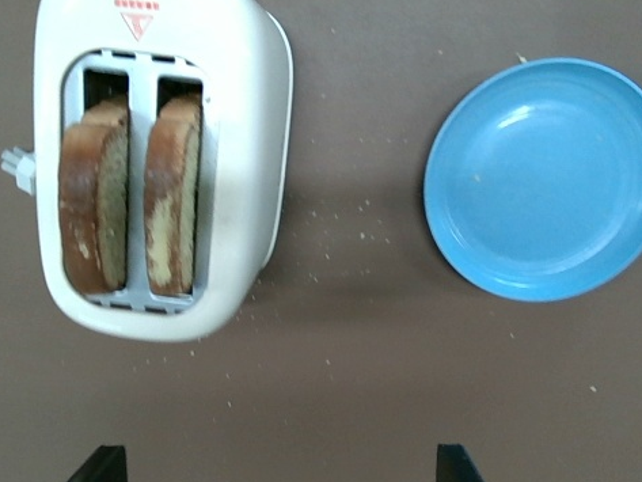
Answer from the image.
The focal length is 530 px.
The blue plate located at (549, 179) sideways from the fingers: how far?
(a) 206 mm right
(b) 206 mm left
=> a
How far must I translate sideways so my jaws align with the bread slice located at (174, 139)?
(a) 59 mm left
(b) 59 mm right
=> a
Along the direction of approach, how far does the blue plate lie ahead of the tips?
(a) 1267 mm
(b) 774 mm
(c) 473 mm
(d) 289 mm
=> d
